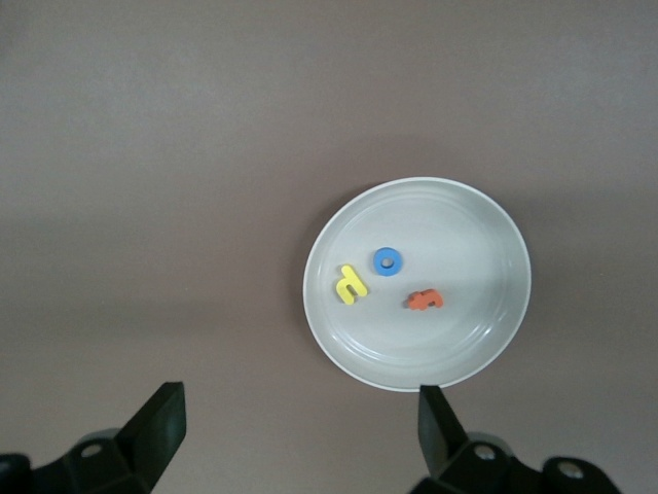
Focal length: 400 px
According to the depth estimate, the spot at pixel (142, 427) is 0.116 meters from the camera.
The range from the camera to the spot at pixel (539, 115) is 0.333 meters.
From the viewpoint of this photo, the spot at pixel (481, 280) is 0.364 meters away.
